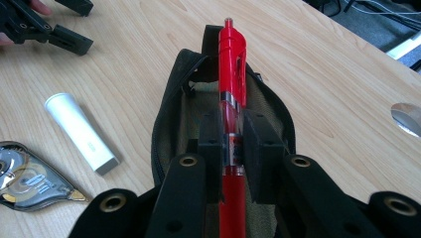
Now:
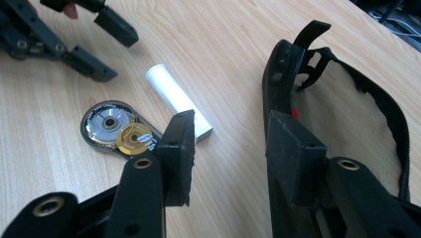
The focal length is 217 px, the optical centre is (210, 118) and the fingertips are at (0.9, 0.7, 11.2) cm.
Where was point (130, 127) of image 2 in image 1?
[21, 169]
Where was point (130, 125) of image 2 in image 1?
[22, 167]
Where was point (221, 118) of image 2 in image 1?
[135, 141]
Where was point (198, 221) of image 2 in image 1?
out of view
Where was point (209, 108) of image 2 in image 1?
[122, 132]
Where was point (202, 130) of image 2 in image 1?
[101, 162]
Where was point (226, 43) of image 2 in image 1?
[149, 55]
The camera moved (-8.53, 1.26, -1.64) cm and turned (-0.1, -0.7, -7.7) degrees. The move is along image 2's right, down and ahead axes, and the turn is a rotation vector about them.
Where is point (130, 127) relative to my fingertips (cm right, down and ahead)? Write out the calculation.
Match in image 1: (21, 169)
Lens distortion: small
Corrected for the turn = (21, 169) rotated by (0.1, 0.7, 7.7) degrees = (21, 143)
Shift in x = 21 - 130 = -109 px
Pixels from centre = 21 - 210 = -189 px
Depth = (focal length * move right - pixels from centre * move ahead) / shift = (217 * (-8.53) - (-189) * (-1.64)) / (-109) = (-1851.01 - 309.96) / (-109) = -2160.97 / (-109) = 19.8 cm
Right of the camera = (x - centre x) * depth / focal length = (130 - 210) * 19.8 / 217 = -7.3 cm
Down from the camera = (y - centre y) * depth / focal length = (127 - 118) * 19.8 / 217 = 0.8 cm
From the fingertips = (right, down, depth) - fingertips = (-7.3, 0.8, 19.8) - (0.9, 0.7, 11.2) = (-8.2, 0.1, 8.6) cm
Between the fingers? no
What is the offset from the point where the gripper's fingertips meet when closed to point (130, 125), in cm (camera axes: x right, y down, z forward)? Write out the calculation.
Match in image 1: (22, 167)
Lens distortion: small
Corrected for the turn = (22, 167) rotated by (0.1, 0.7, 7.7) degrees = (22, 141)
Shift in x = 22 - 130 = -108 px
Pixels from centre = 22 - 210 = -188 px
Depth = (focal length * move right - pixels from centre * move ahead) / shift = (217 * (-8.53) - (-188) * (-1.64)) / (-108) = (-1851.01 - 308.32) / (-108) = -2159.33 / (-108) = 20.0 cm
Right of the camera = (x - centre x) * depth / focal length = (130 - 210) * 20.0 / 217 = -7.4 cm
Down from the camera = (y - centre y) * depth / focal length = (125 - 118) * 20.0 / 217 = 0.6 cm
From the fingertips = (right, down, depth) - fingertips = (-7.4, 0.6, 20.0) - (0.9, 0.7, 11.2) = (-8.3, -0.1, 8.8) cm
Between the fingers? no
